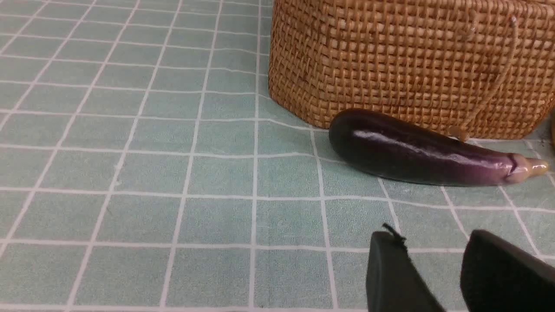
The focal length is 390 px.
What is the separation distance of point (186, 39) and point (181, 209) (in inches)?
9.54

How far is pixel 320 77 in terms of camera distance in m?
0.302

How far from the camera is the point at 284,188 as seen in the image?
0.926 ft

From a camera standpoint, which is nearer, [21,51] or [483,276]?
[483,276]

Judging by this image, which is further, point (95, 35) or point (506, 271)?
point (95, 35)

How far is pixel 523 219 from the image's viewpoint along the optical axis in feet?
0.940

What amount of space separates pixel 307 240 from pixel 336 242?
0.063 ft

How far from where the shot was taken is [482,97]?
0.309 m

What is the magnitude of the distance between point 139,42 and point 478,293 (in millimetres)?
404

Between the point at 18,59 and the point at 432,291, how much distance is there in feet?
1.299

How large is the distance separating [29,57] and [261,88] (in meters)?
0.220

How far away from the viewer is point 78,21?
0.437 metres

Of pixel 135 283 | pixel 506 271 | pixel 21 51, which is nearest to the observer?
pixel 506 271

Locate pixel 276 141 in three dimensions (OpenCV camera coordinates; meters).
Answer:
(-0.003, -0.016, 0.320)

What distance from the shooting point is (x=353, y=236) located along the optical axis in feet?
0.843

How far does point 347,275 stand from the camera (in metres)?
0.235

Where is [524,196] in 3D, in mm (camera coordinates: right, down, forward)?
(189, 28, 305)

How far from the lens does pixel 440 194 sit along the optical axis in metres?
0.296

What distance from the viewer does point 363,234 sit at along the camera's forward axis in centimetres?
25.9

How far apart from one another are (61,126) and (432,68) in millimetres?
284

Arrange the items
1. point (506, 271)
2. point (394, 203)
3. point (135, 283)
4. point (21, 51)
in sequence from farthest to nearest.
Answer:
point (21, 51)
point (394, 203)
point (135, 283)
point (506, 271)

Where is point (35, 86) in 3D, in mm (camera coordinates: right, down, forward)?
(-210, -64, 338)

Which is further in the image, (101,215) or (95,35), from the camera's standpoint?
(95,35)
